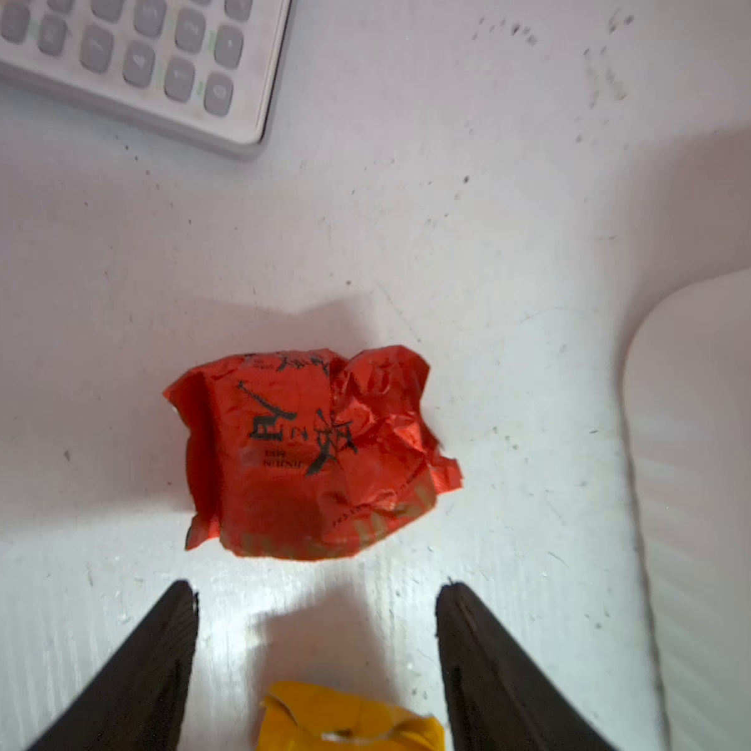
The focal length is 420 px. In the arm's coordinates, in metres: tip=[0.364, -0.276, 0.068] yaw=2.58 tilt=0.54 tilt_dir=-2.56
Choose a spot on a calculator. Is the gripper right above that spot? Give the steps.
Calculator: at (114, 57)
Spot straight below the gripper: (292, 557)
Gap right in the picture ≈ -0.050 m
Gap up in the picture ≈ 0.135 m
Picture right, in the arm's axes = (cos(yaw), sin(yaw)) = (cos(2.58), sin(2.58)) = (-0.846, 0.533)
Picture up, in the arm's axes = (-sin(yaw), cos(yaw)) = (-0.533, -0.846)
Move = gap right · picture right + gap up · picture up = -0.050 · (-0.846, 0.533) + 0.135 · (-0.533, -0.846) = (-0.030, -0.141) m
Goal = tip + move = (0.364, -0.276) + (-0.030, -0.141) = (0.334, -0.417) m
Distance to move = √((-0.030)² + (-0.141)²) = 0.144 m
Lined up (within 0.02 m)? 0.144 ≥ 0.02, so no
